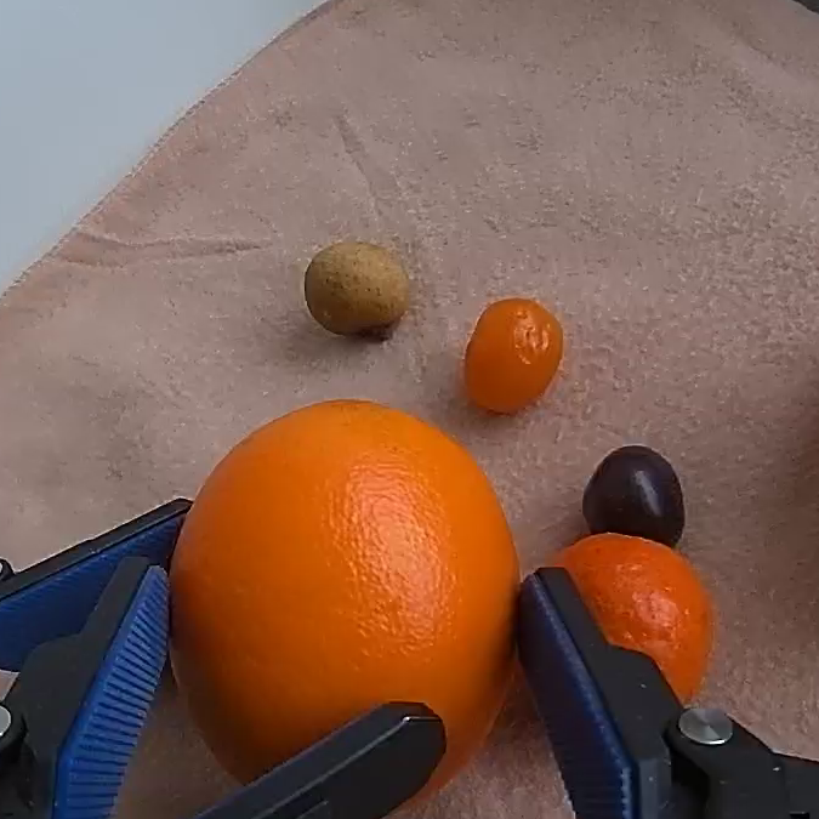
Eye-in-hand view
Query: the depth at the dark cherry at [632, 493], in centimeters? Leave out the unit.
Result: 14.7
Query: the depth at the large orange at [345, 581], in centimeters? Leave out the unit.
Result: 10.6
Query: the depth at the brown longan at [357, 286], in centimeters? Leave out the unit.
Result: 20.5
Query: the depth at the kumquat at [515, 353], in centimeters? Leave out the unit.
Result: 17.5
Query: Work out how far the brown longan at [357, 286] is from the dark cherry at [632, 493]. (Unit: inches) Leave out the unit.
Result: 3.7
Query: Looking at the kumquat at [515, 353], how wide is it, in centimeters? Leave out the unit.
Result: 2.4
